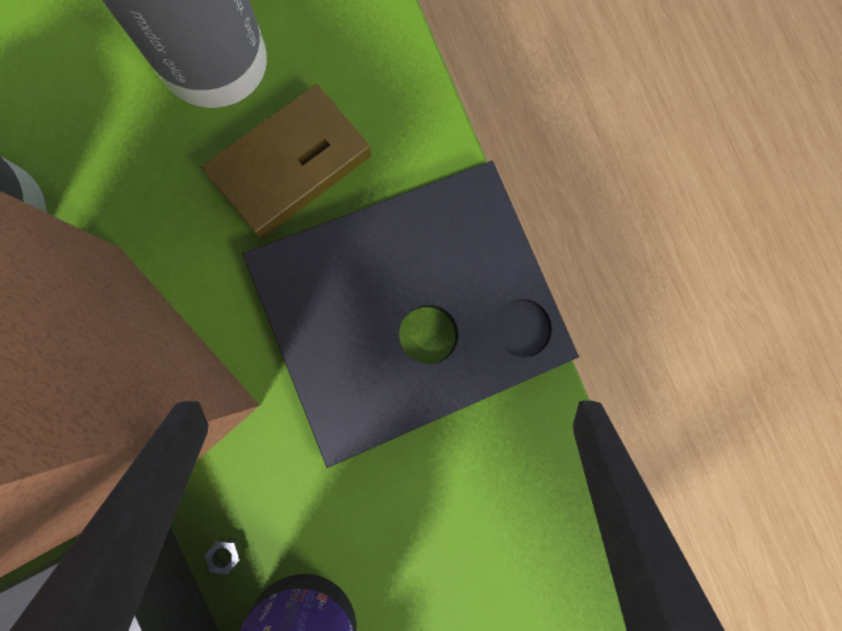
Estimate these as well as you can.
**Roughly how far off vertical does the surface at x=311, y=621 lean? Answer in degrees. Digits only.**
0

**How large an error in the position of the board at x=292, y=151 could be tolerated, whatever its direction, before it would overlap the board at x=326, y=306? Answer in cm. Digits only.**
0.6

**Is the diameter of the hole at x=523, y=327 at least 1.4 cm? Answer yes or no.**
yes

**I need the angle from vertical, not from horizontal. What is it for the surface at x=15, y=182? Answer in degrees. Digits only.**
1

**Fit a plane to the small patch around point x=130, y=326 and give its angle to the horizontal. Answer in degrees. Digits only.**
90

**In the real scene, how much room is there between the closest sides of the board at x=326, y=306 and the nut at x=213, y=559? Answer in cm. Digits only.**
5.0

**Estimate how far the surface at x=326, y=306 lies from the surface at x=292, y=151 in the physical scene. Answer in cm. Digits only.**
7.5

